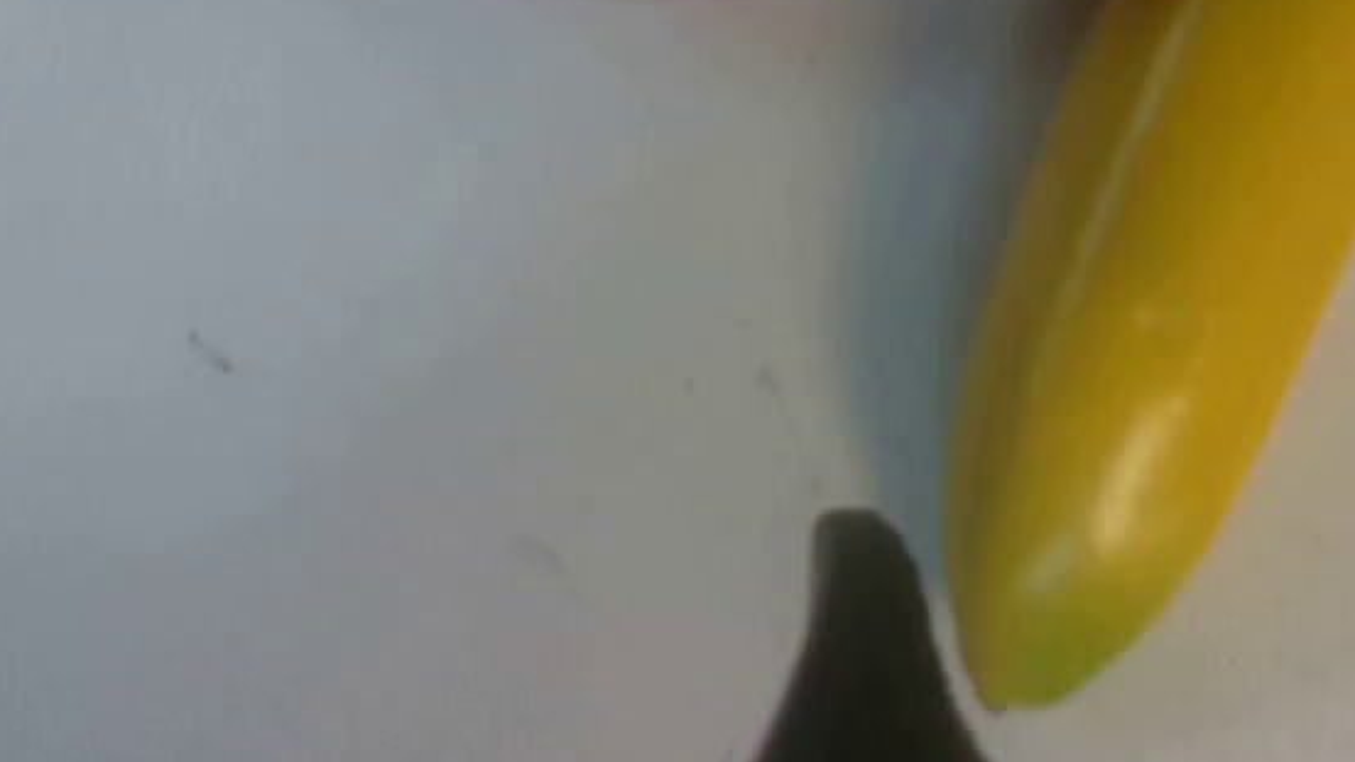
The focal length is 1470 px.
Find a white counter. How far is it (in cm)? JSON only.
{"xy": [312, 464], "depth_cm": 21.7}
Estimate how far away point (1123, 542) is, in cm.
16.4
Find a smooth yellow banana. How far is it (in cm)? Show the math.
Pixel: (1170, 295)
Edge pixels: (1047, 142), (1336, 276)
Size in the image = √((1336 − 1047)² + (276 − 142)²) = 319 px
Real size ≈ 3.4 cm
Depth = focal length × real size ÷ size in the image = 1470 × 3.4 ÷ 319 = 15.7 cm
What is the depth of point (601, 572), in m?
0.21
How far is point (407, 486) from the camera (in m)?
0.21
